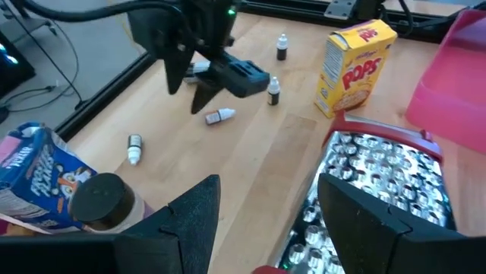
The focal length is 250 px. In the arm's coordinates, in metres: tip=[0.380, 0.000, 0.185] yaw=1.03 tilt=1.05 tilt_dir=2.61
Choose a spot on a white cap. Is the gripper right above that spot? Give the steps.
White cap: pixel (282, 44)
Where the gripper would land: below the image
Offset right in the image ≈ 0.056 m
Offset up in the image ≈ 0.372 m
Image right, in the arm's axes = (cos(yaw), sin(yaw)) = (cos(1.03), sin(1.03)) = (0.515, 0.857)
Image up, in the arm's axes = (-sin(yaw), cos(yaw)) = (-0.857, 0.515)
Move = offset right × image right + offset up × image up = 0.056 × (0.515, 0.857) + 0.372 × (-0.857, 0.515) = (-0.290, 0.240) m
New position = tip + move = (0.380, 0.000) + (-0.290, 0.240) = (0.090, 0.240) m
Distance to move = √((-0.290)² + 0.240²) = 0.376 m
Lined up (within 0.02 m)? 0.376 ≥ 0.02, so no
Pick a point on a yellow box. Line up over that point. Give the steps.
Yellow box: pixel (358, 44)
Where the gripper would land: below the image
Offset right in the image ≈ 0.121 m
Offset up in the image ≈ 0.214 m
Image right, in the arm's axes = (cos(yaw), sin(yaw)) = (cos(1.03), sin(1.03)) = (0.515, 0.857)
Image up, in the arm's axes = (-sin(yaw), cos(yaw)) = (-0.857, 0.515)
Move = offset right × image right + offset up × image up = 0.121 × (0.515, 0.857) + 0.214 × (-0.857, 0.515) = (-0.121, 0.214) m
New position = tip + move = (0.380, 0.000) + (-0.121, 0.214) = (0.259, 0.214) m
Distance to move = √((-0.121)² + 0.214²) = 0.246 m
Already lined up (within 0.02 m)? 0.246 ≥ 0.02, so no
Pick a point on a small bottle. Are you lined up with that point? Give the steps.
Small bottle: pixel (134, 151)
Where the gripper would land: below the image
Offset right in the image ≈ -0.171 m
Offset up in the image ≈ 0.151 m
Image right, in the arm's axes = (cos(yaw), sin(yaw)) = (cos(1.03), sin(1.03)) = (0.515, 0.857)
Image up, in the arm's axes = (-sin(yaw), cos(yaw)) = (-0.857, 0.515)
Move = offset right × image right + offset up × image up = -0.171 × (0.515, 0.857) + 0.151 × (-0.857, 0.515) = (-0.217, -0.069) m
New position = tip + move = (0.380, 0.000) + (-0.217, -0.069) = (0.163, -0.069) m
Distance to move = √((-0.217)² + (-0.069)²) = 0.228 m
Lined up (within 0.02 m)? 0.228 ≥ 0.02, so no
